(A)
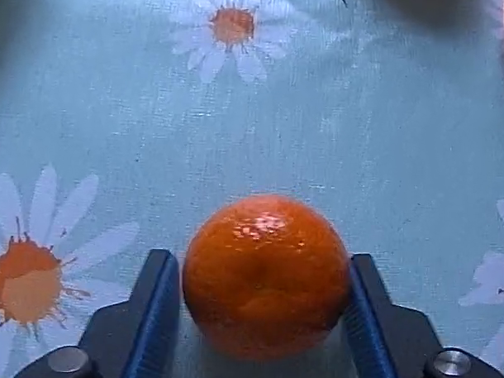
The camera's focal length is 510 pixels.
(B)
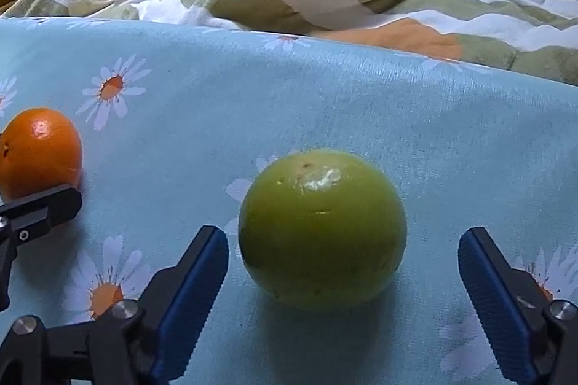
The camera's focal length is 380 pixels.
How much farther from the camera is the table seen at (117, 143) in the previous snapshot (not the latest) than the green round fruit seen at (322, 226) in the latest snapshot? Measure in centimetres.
4.5
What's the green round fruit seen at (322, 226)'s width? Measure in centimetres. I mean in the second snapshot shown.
5.1
